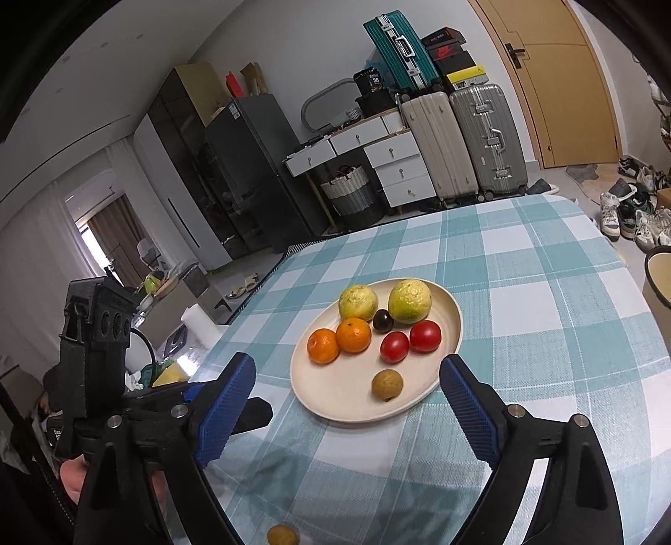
> Compute the depth of the spot at pixel (537,230) in camera coordinates. (Unit: feet)
1.0 feet.
> Taking the spot at pixel (537,383) as the reference, how far behind it is the spot at pixel (222,158) in depth? (Unit: feet)
6.1 feet.
> what is distance of the spot at pixel (306,230) to the camera
(Unit: feet)
7.1 feet.
> What's the extra depth of the spot at pixel (227,204) beyond the spot at pixel (351,169)? (Unit: feet)
2.1 feet.
> Give the depth of the spot at pixel (401,226) relative to the camera. (Unit: feet)
1.8 feet.
> Tell me the distance between the spot at pixel (351,169) and the spot at pixel (222,158). (Unit: feet)
4.2 feet.
> Measure the straight-line distance from the spot at pixel (401,226) to the spot at pixel (537,383). (Unit: feet)
1.4 feet.
